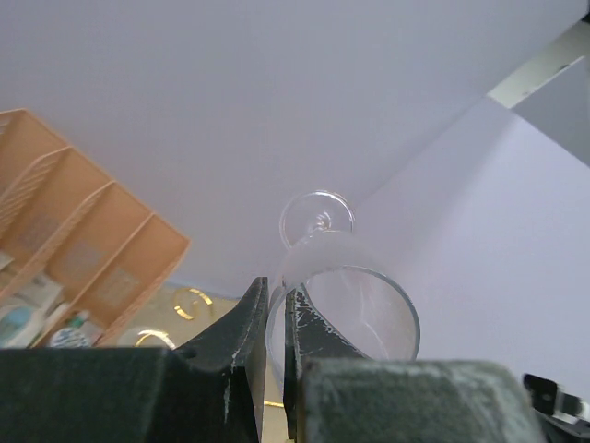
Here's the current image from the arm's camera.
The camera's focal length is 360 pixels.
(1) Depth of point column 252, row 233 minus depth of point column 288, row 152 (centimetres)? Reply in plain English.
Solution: 15 cm behind.
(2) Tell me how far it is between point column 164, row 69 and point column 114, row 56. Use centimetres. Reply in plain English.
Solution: 7 cm or so.
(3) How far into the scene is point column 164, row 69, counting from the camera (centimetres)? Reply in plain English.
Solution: 59 cm or so.
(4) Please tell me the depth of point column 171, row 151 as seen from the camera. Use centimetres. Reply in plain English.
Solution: Point column 171, row 151 sits about 70 cm away.
